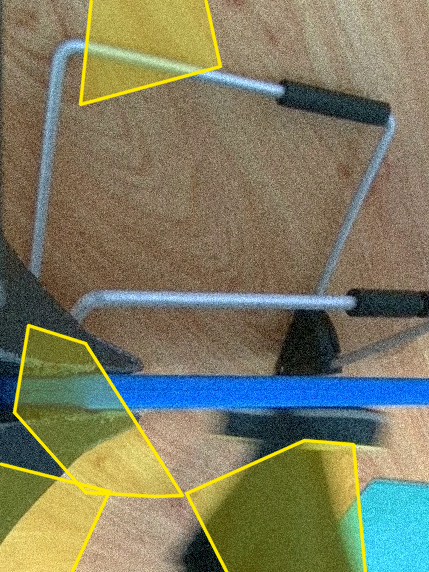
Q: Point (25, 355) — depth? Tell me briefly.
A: 8.9 centimeters or so.
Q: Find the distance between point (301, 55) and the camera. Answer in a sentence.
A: Its depth is about 29.7 centimeters.
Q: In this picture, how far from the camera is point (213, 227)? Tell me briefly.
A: Somewhere near 32.4 centimeters.
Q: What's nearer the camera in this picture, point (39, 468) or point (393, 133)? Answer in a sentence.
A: It's point (39, 468).
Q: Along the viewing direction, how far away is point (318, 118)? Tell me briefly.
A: 31.5 centimeters from the camera.
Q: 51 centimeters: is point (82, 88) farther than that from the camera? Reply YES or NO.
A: NO
